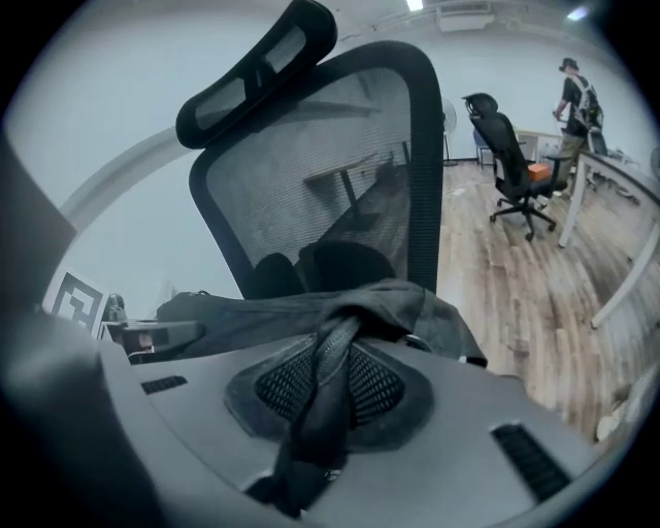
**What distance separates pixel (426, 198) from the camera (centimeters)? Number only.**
17.2

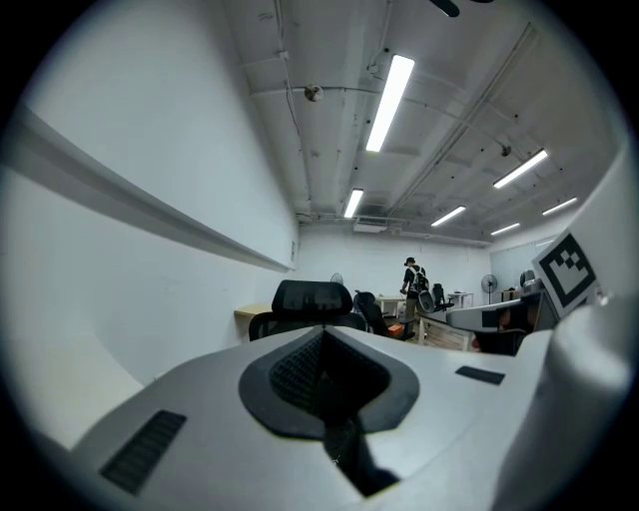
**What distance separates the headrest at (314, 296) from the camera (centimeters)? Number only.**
65.6

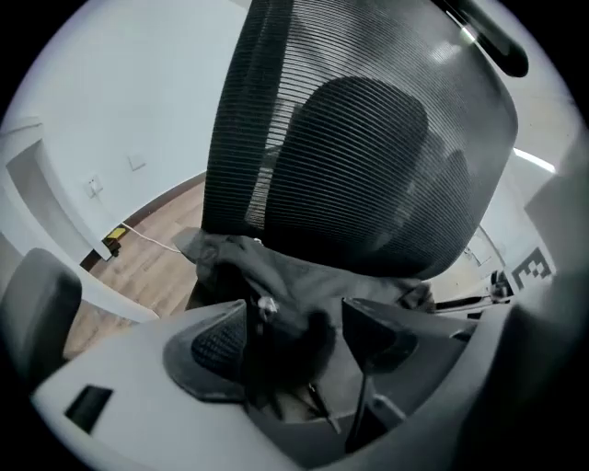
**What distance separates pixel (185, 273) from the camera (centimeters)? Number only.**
73.4

